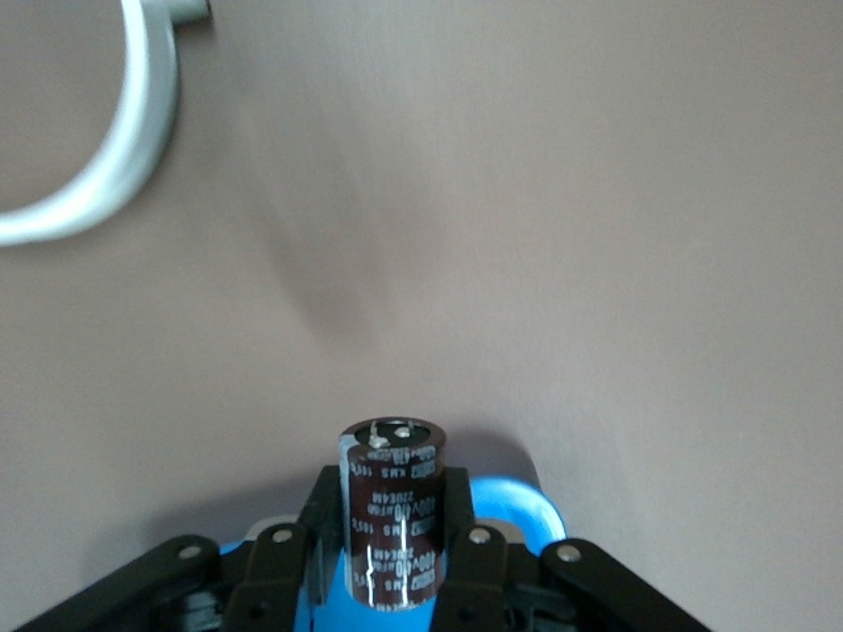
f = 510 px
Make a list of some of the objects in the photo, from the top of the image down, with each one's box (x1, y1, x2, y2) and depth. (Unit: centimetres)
1. white curved tube: [0, 0, 209, 246], 21.5 cm
2. blue plastic object: [221, 477, 566, 632], 24.3 cm

